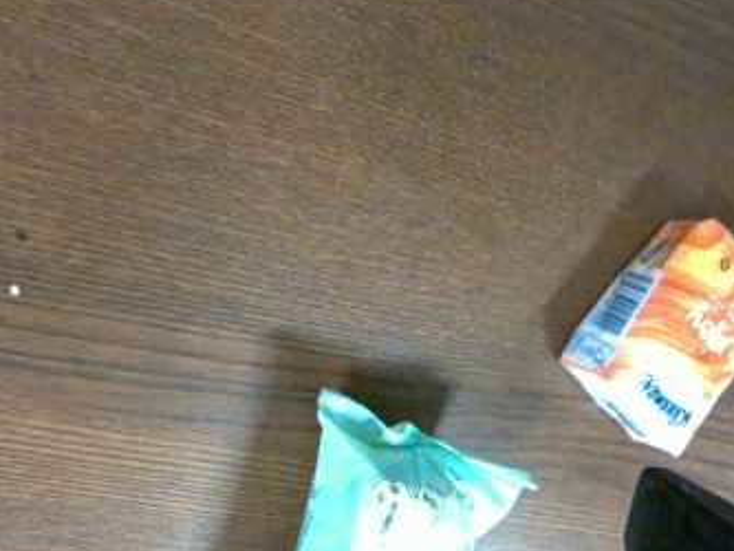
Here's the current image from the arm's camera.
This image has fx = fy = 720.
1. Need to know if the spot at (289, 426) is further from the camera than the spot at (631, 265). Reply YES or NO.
NO.
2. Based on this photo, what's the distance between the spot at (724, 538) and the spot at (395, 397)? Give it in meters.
0.181
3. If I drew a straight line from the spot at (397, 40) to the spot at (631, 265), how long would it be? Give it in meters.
0.127
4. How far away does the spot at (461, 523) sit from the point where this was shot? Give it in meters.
0.237
